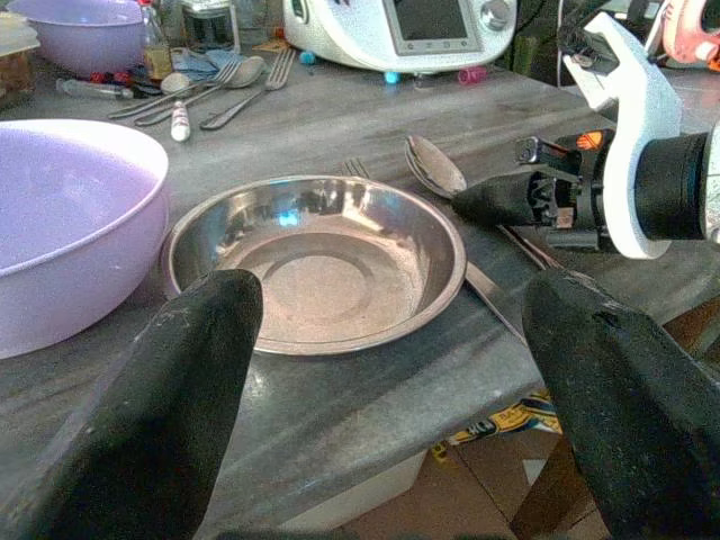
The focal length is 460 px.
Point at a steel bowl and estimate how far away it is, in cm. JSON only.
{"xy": [358, 261], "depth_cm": 25.3}
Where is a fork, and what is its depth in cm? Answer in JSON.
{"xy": [276, 79], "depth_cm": 52.0}
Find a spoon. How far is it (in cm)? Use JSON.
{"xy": [251, 68], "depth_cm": 51.6}
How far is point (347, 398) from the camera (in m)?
0.186
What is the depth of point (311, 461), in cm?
16.4
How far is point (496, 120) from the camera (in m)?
0.463
